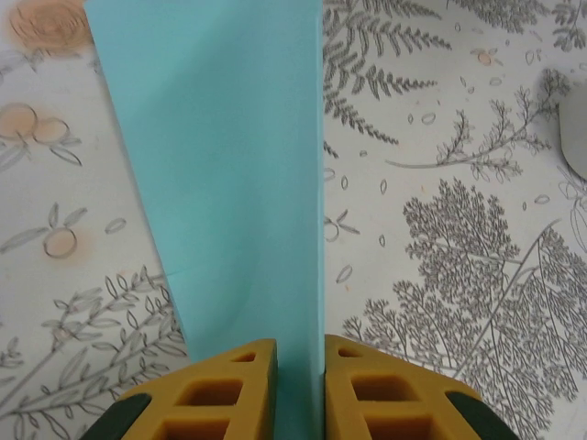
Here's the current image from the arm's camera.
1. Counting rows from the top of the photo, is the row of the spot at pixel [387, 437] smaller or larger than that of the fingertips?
The row number is larger for the spot at pixel [387, 437].
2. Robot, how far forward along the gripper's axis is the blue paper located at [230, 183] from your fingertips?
3.9 centimetres from the fingertips.
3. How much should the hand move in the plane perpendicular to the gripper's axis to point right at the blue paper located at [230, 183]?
I'd say 2.1 centimetres left and 3.3 centimetres up.
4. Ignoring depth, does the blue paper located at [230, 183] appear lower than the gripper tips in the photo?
No.
